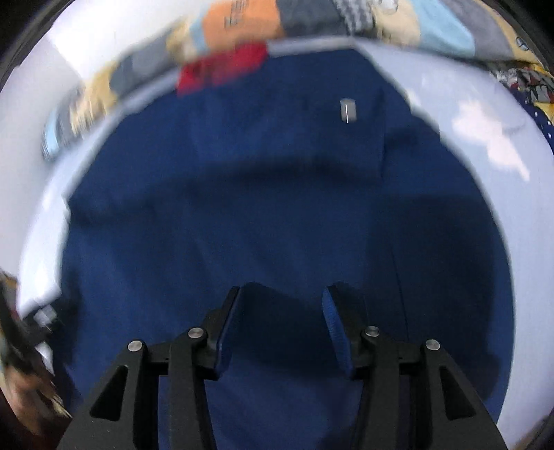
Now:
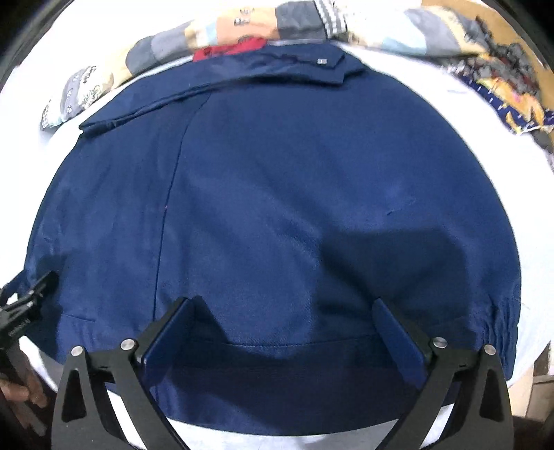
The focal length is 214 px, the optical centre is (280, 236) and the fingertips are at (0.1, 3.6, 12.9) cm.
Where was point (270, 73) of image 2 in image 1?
[275, 153]
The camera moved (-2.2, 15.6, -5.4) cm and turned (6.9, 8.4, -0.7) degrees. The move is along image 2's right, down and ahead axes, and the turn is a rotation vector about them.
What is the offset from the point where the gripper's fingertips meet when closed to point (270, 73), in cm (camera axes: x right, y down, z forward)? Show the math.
Same point in image 1: (275, 153)
Lens distortion: too large to triangulate
Estimated depth ~ 20.8 cm
Right of the camera ~ -1.2 cm
Down from the camera ~ -20.2 cm
Offset = (right, down, depth) - fingertips = (-1.2, -20.2, 20.8) - (0.1, 3.6, 12.9) = (-1.3, -23.8, 7.9) cm
Is that point where the fingertips would close? no
